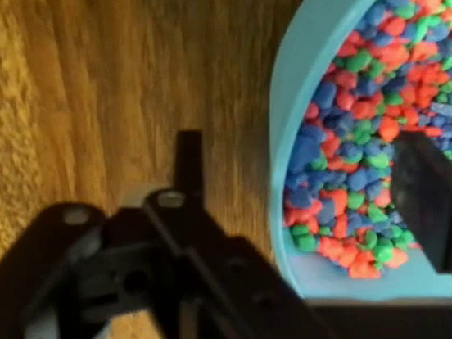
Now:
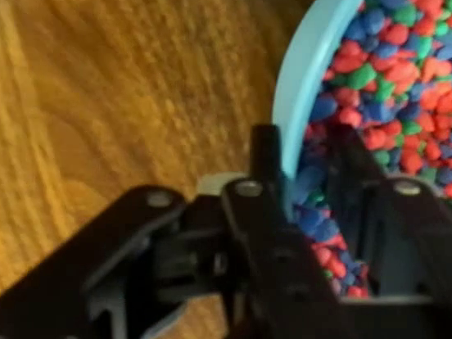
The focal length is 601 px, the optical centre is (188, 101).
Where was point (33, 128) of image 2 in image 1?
out of view
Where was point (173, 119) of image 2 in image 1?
out of view
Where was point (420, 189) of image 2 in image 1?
on the gripper
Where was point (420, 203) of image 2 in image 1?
on the gripper
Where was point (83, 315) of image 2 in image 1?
on the gripper
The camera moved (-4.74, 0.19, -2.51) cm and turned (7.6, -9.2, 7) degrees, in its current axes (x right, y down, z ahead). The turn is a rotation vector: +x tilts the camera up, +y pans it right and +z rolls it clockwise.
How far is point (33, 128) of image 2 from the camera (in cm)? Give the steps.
Same point in image 1: out of view, so can't triangulate
Depth by eye ≈ 20.5 cm
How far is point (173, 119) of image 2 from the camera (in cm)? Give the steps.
Same point in image 1: out of view, so can't triangulate
Depth by eye ≈ 21.5 cm
